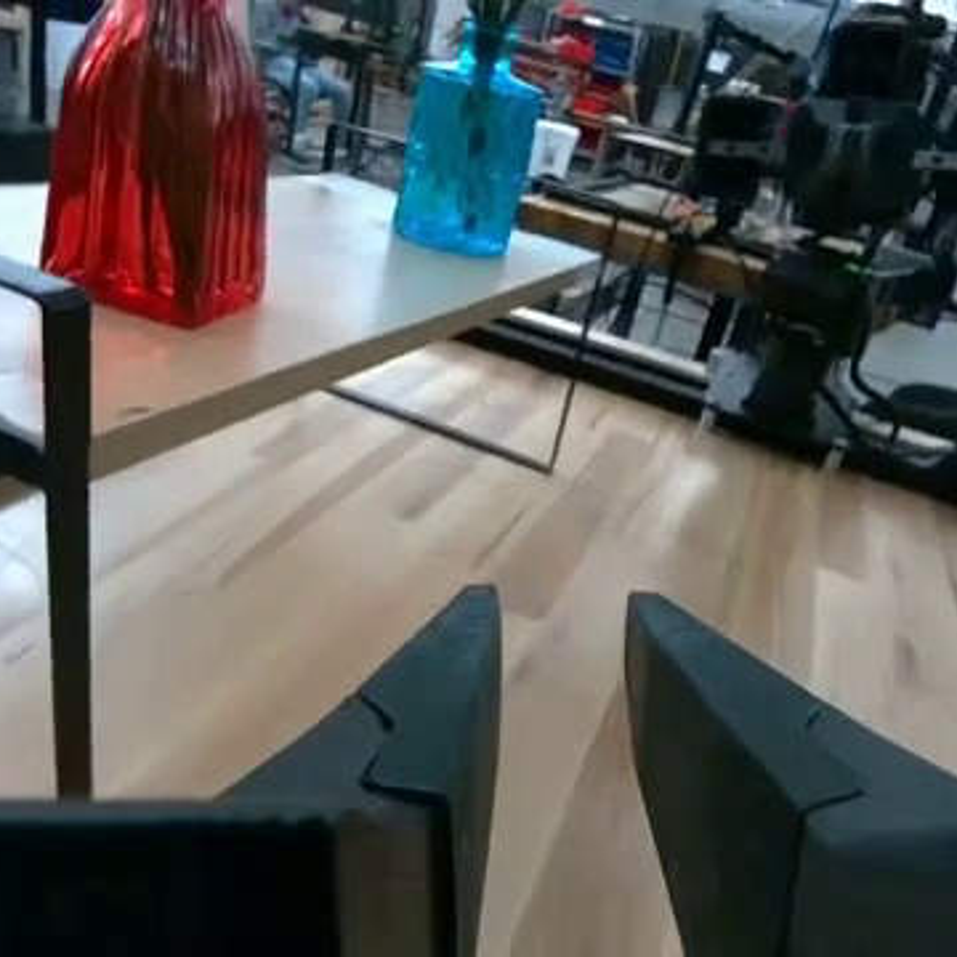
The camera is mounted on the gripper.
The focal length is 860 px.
1. offset fingertips→the blue vase at 479,105, gripper frame, all three axes
left 0.8 inches, up 3.4 inches, forward 14.3 inches
2. in my own camera frame should I move up or down so I'm pointing straight at the red vase at 155,200
up
3. how much further does the gripper need to advance to be level with the red vase at 155,200
6.6 inches
4. What left-right shift would put the TCP in line with the red vase at 155,200?
left 4.3 inches
